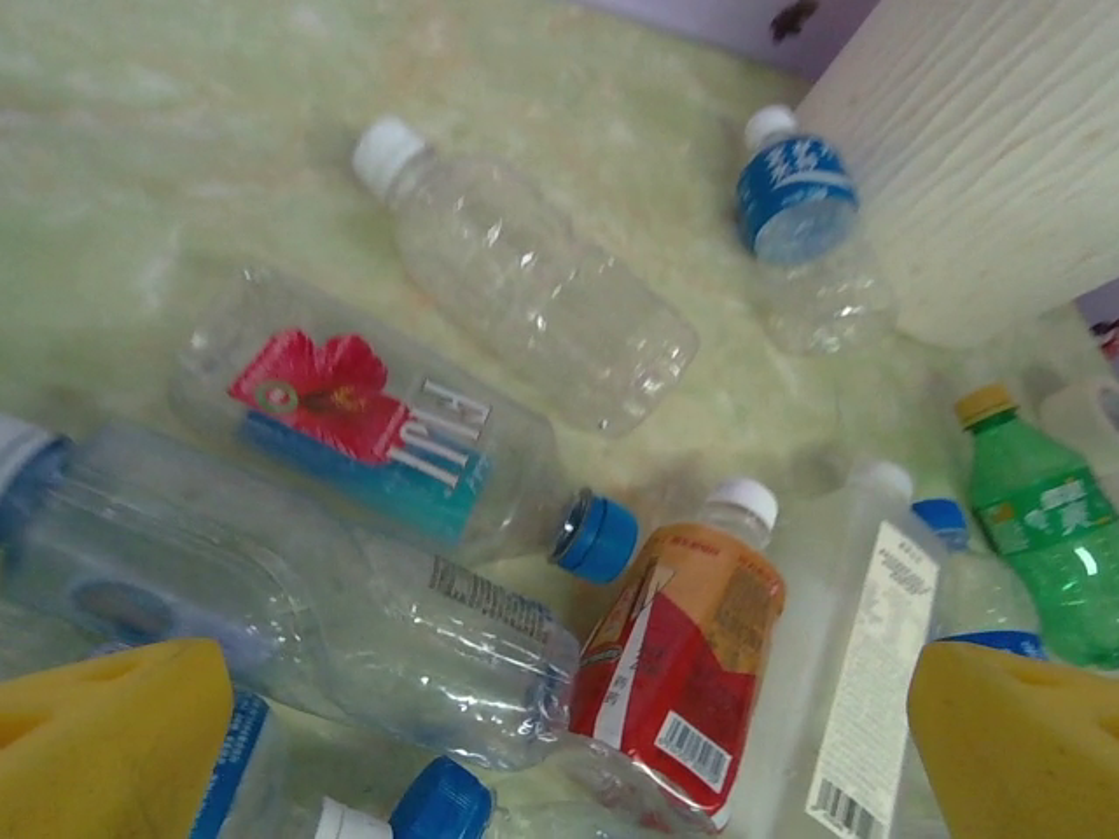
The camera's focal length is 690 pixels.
Query: What width must the gripper clear to close on the orange-red bottle?
Result: Approx. 5.7 cm.
Query: How far is the red flower label from where the picture was taken?
Result: Approx. 21.5 cm.
Query: Tell me the distance between the orange-red bottle at (674, 656) and the red flower label at (376, 429).
Result: Approx. 11.8 cm.
